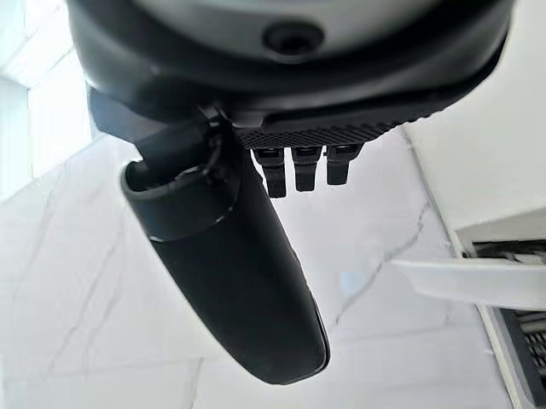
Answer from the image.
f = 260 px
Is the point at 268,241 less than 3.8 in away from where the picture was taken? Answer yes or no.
yes

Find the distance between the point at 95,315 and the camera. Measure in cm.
76.9 cm

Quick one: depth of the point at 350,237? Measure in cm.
53.0 cm

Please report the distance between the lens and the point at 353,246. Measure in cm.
52.6 cm

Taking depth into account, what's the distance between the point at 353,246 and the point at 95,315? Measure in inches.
30.4 in

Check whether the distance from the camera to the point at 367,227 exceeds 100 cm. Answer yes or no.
no

